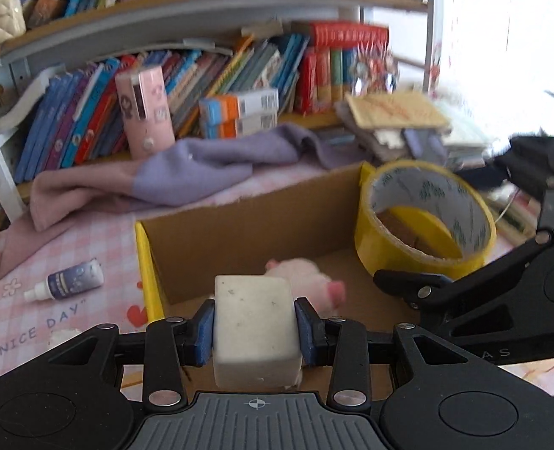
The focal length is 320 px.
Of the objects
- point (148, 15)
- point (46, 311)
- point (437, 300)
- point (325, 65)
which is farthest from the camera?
point (325, 65)

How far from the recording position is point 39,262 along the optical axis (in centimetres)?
37.7

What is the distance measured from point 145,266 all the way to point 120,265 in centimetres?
19.6

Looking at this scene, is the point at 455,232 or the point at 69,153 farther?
the point at 69,153

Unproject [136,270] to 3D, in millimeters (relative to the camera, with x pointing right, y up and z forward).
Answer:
(-176, -57, 369)

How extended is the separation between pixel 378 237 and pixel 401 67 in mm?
715

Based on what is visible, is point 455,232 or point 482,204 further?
point 455,232

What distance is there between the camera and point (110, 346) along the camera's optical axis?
0.076 metres

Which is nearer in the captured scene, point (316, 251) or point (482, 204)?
point (482, 204)

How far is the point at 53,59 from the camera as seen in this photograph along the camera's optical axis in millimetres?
522

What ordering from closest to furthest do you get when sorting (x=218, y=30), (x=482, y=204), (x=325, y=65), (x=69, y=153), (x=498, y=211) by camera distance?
(x=482, y=204) < (x=498, y=211) < (x=69, y=153) < (x=218, y=30) < (x=325, y=65)

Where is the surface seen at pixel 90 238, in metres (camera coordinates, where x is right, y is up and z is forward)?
(-0.282, -0.020, 0.421)

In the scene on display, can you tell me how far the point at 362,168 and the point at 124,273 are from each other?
0.313 m

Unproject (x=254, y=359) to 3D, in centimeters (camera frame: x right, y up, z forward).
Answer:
(-0.9, -5.3, 11.7)

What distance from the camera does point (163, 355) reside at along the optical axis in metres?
0.075

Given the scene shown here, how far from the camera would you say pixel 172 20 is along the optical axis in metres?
0.562

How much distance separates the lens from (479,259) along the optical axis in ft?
0.484

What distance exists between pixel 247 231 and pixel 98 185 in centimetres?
27.4

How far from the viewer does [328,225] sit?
348mm

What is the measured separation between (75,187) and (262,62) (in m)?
0.423

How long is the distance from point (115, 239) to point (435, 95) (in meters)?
0.748

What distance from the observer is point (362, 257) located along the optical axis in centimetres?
18.9

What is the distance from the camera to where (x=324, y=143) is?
562 mm
